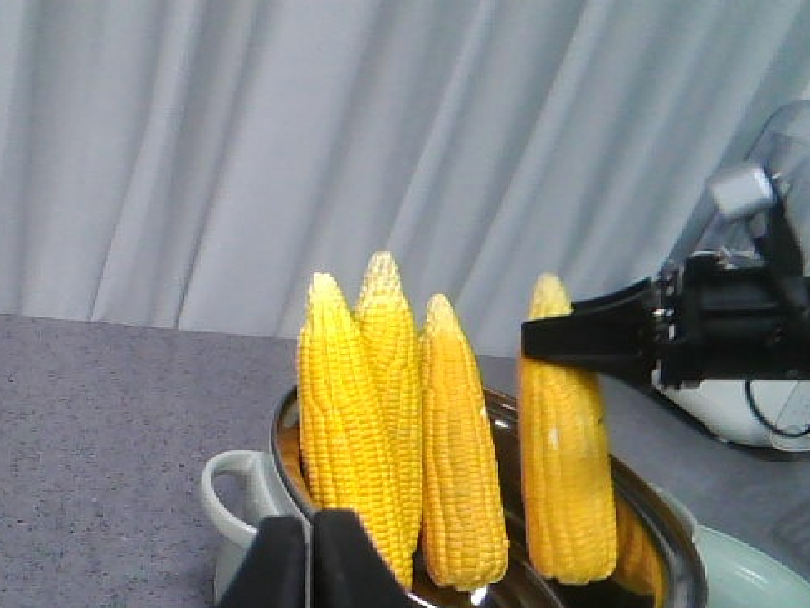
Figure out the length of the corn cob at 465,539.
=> 153 mm.
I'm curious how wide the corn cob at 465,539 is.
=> 40 mm.
